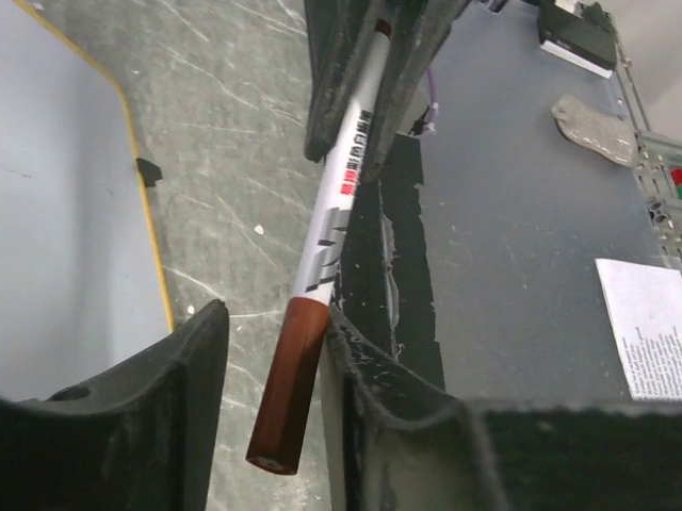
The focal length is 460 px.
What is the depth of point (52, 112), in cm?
33.6
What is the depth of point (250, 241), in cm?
45.7
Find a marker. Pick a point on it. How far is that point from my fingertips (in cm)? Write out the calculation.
Where the fingertips would meet: at (272, 312), depth ≈ 14.9 cm
Marker: at (278, 430), depth ≈ 10.3 cm
Ahead = object depth - fingertip depth = 10.3 - 14.9 = -4.6 cm
Right of the fingertips ≈ 0.3 cm
Down from the fingertips ≈ 2.1 cm
Total distance = sqrt(ahead^2 + right^2 + down^2) = sqrt((-4.6)^2 + 0.3^2 + 2.1^2) = 5.1 cm
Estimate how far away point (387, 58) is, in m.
0.135
